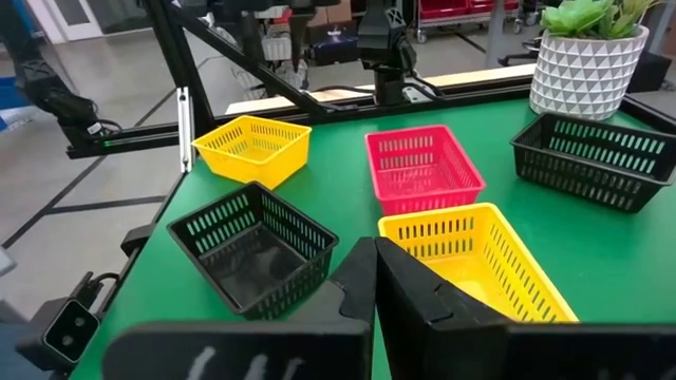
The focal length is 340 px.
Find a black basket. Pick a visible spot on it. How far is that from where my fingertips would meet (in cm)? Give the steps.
Where the fingertips would meet: at (373, 250), depth ≈ 10.9 cm
Black basket: at (257, 247), depth ≈ 38.4 cm
Ahead = object depth - fingertip depth = 38.4 - 10.9 = 27.5 cm
Right of the fingertips ≈ -10.4 cm
Down from the fingertips ≈ 4.4 cm
Total distance = √(ahead² + right² + down²) = √(27.5² + (-10.4)² + 4.4²) = 29.7 cm
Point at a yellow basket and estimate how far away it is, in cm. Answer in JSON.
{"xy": [463, 241], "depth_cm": 33.2}
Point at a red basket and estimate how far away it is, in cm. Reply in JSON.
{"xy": [426, 177], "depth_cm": 45.2}
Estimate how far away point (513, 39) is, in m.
3.363
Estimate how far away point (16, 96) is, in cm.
292.1
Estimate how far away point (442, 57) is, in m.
3.337
